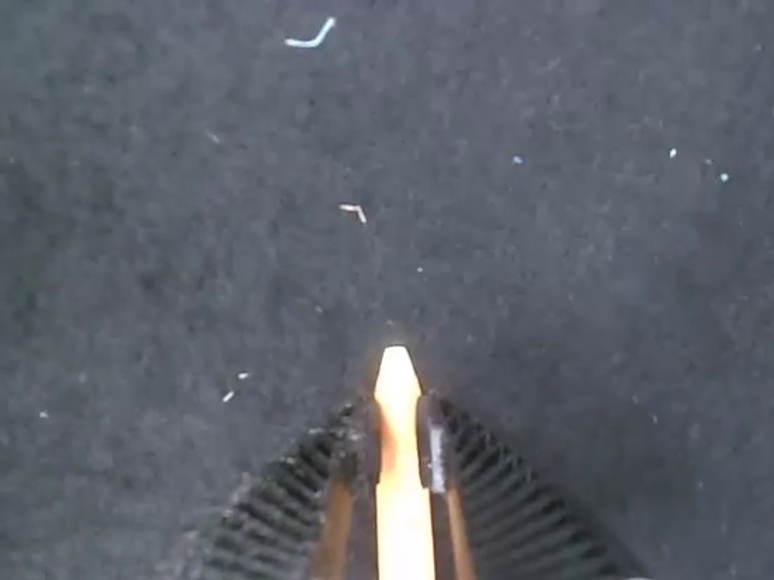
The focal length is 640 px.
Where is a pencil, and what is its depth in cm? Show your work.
Pixel: (401, 377)
Opposite edges: (375, 511), (430, 509)
Apparent span = √((430 − 375)² + (511 − 509)²) = 55 px
True span ≈ 1.1 cm
Distance from the camera = focal length × true span ÷ apparent span = 640 × 1.1 ÷ 55 = 12.8 cm
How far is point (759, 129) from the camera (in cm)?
11.3
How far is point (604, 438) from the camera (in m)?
0.13
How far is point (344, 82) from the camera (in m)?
0.11
